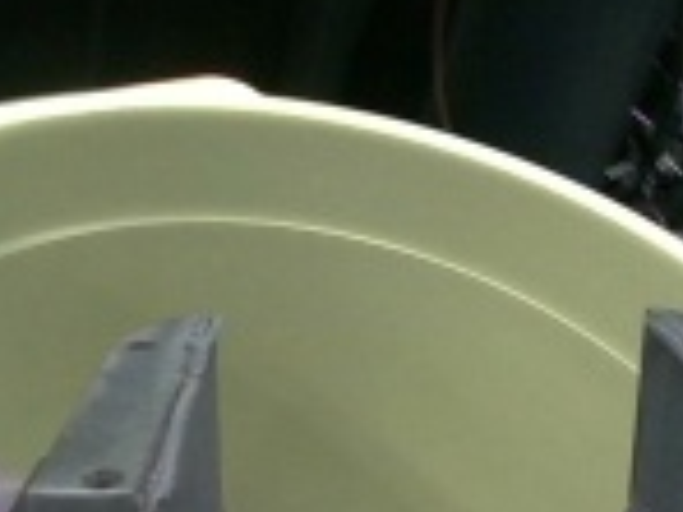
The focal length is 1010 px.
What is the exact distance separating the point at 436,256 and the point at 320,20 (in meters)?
1.296

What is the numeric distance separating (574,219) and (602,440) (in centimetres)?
5.5

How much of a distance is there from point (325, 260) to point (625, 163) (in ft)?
5.616

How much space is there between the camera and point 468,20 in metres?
1.668

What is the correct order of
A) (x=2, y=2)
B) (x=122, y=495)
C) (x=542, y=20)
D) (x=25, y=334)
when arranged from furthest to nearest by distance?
(x=542, y=20)
(x=2, y=2)
(x=25, y=334)
(x=122, y=495)

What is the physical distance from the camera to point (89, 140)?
0.227m

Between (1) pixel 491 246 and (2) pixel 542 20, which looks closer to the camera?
(1) pixel 491 246

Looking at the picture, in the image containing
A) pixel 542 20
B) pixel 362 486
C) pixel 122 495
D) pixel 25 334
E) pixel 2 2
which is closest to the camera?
pixel 122 495

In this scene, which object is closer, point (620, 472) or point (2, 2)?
point (620, 472)

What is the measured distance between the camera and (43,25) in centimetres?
134.0

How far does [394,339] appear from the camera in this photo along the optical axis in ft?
0.870

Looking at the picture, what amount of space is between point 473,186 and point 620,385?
0.196 feet

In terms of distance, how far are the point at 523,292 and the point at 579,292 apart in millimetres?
14

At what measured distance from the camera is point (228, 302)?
0.259 meters

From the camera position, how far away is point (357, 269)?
261mm

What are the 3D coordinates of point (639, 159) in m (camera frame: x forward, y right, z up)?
(1.900, 0.560, 0.181)

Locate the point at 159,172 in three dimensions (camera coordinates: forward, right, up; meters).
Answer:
(0.240, -0.043, 0.019)

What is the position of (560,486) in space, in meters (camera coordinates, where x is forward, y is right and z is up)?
(0.249, 0.055, -0.058)

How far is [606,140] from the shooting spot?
1648mm

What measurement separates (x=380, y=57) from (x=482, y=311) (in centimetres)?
141.4

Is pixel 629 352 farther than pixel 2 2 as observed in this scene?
No

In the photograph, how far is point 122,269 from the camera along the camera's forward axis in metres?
0.244

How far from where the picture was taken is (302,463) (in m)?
0.272
